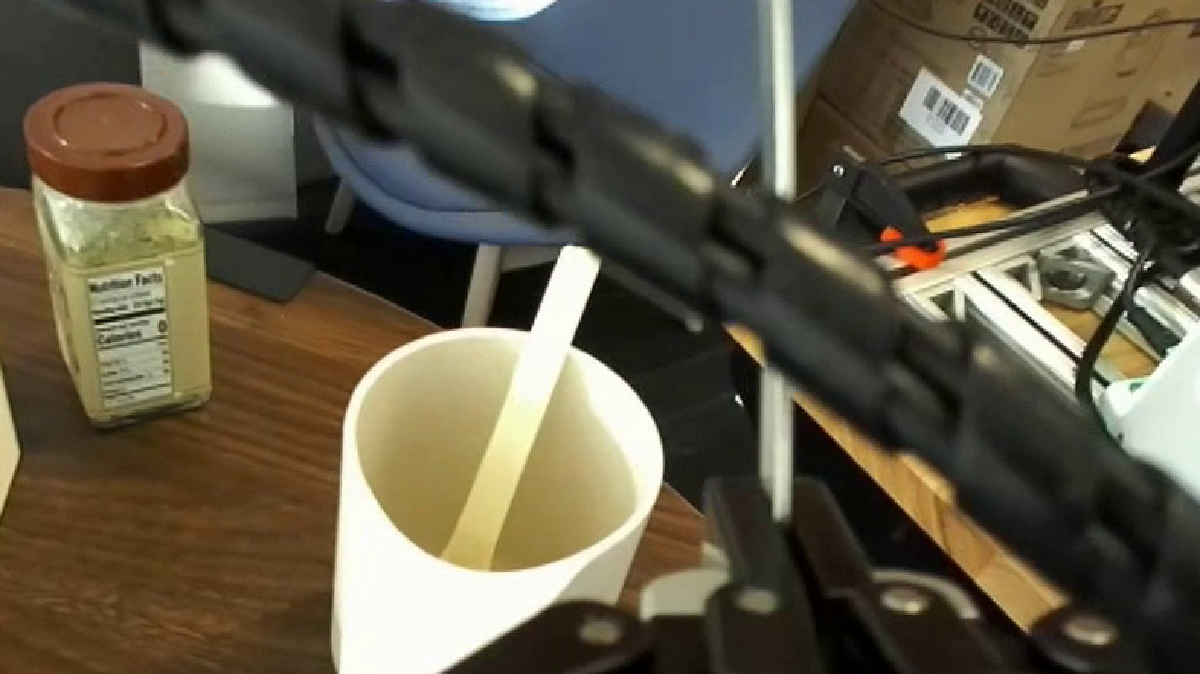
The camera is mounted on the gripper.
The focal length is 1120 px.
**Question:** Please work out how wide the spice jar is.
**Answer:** ~4.7 centimetres

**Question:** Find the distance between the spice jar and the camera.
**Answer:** ~34.7 centimetres

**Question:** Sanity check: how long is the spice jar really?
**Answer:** ~11.2 centimetres

